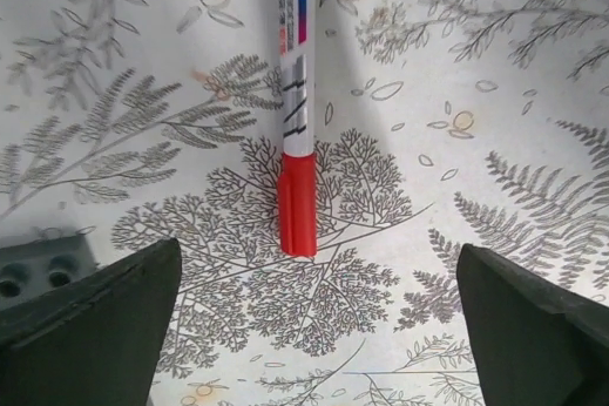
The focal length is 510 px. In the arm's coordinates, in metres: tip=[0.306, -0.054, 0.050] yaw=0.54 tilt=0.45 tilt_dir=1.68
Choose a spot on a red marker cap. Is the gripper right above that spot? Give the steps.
Red marker cap: at (297, 180)
Going straight down, the gripper lands at: (299, 210)
Gap right in the picture: about -0.001 m
Gap up in the picture: about 0.012 m
Picture right, in the arm's axes = (cos(yaw), sin(yaw)) = (cos(0.54), sin(0.54)) = (0.858, 0.514)
Picture up, in the arm's axes = (-sin(yaw), cos(yaw)) = (-0.514, 0.858)
Move = gap right * picture right + gap up * picture up = -0.001 * (0.858, 0.514) + 0.012 * (-0.514, 0.858) = (-0.007, 0.010) m
New position = tip + move = (0.306, -0.054) + (-0.007, 0.010) = (0.299, -0.044) m
Length of the move = sqrt((-0.007)^2 + 0.010^2) = 0.012 m
Lined up (within 0.02 m)? 0.012 < 0.02, so yes
